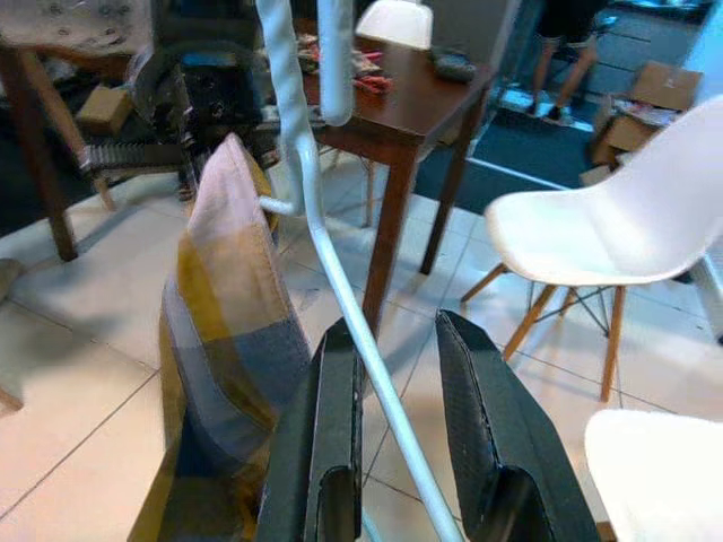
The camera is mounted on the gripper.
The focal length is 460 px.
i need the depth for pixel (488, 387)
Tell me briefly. Seen from the camera, pixel (488, 387) lies at a depth of 79 millimetres.
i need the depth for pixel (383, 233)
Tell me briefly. Seen from the camera, pixel (383, 233) lies at a depth of 838 millimetres.
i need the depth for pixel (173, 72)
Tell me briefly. Seen from the camera, pixel (173, 72) lies at a depth of 209 millimetres.
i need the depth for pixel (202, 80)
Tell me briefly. Seen from the camera, pixel (202, 80) lies at a depth of 209 millimetres.
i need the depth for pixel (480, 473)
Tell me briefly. Seen from the camera, pixel (480, 473) lies at a depth of 73 millimetres.
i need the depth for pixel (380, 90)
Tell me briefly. Seen from the camera, pixel (380, 90) lies at a depth of 864 millimetres.
